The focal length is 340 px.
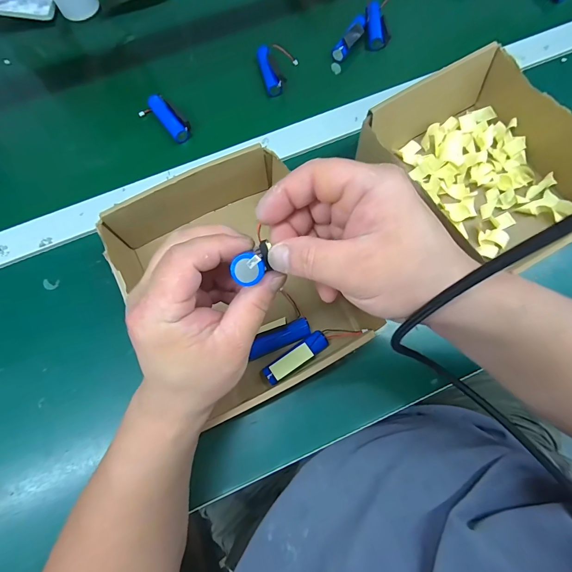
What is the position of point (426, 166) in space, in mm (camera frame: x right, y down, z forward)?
(156, -133, 378)

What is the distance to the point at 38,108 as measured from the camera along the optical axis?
0.69 meters

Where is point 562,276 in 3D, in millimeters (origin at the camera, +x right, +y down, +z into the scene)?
(298, -10, 366)

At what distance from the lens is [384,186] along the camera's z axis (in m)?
0.17

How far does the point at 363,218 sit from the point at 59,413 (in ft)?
1.09

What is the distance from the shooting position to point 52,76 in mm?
686

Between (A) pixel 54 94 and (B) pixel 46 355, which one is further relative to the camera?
(A) pixel 54 94

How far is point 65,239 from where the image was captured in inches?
14.48

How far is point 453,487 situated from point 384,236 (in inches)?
8.91

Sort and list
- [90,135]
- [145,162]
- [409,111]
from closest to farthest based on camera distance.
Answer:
[409,111] < [90,135] < [145,162]

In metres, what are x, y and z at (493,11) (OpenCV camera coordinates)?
(0.309, -0.408, 0.506)

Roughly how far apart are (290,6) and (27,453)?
1279mm

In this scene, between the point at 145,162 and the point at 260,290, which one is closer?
the point at 260,290

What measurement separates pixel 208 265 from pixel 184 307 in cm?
2.6

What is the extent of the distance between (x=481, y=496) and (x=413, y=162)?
1.062 feet

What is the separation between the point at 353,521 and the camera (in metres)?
0.27

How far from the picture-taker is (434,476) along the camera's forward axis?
283 millimetres

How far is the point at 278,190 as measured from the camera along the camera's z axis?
18.6 centimetres

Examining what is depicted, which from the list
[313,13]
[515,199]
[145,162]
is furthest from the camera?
[313,13]

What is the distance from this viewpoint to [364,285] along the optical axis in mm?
166

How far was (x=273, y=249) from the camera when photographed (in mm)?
189

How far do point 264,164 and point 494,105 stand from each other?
0.912ft
